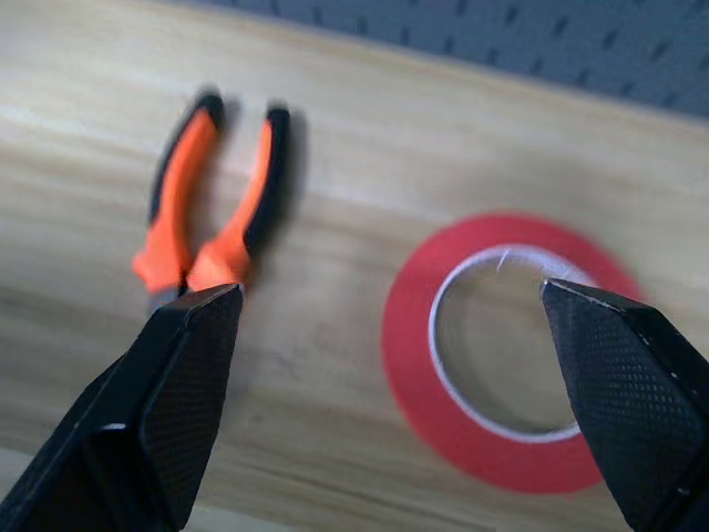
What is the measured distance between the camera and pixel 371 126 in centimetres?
22.7

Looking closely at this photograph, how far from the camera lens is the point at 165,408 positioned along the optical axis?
0.063m

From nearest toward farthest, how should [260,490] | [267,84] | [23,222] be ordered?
[260,490] → [23,222] → [267,84]

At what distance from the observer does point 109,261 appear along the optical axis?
19.2 centimetres

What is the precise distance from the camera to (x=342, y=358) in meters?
0.181

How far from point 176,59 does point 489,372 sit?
0.225 m

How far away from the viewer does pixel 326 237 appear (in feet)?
0.657

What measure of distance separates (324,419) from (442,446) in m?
0.047

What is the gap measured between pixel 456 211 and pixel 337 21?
12.2 centimetres

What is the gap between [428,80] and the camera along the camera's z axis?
0.242 m

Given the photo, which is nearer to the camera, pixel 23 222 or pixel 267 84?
pixel 23 222

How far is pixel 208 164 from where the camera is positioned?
20.8cm

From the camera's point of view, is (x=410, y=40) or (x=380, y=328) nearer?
(x=380, y=328)

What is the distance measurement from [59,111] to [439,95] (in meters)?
0.198

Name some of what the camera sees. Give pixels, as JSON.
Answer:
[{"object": "red tape", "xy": [504, 350]}]

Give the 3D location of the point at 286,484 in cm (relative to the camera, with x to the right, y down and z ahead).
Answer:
(-2.3, 8.3, 16.4)

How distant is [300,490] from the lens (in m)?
0.163

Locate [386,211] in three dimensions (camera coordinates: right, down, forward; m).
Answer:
(0.018, -0.025, 0.207)
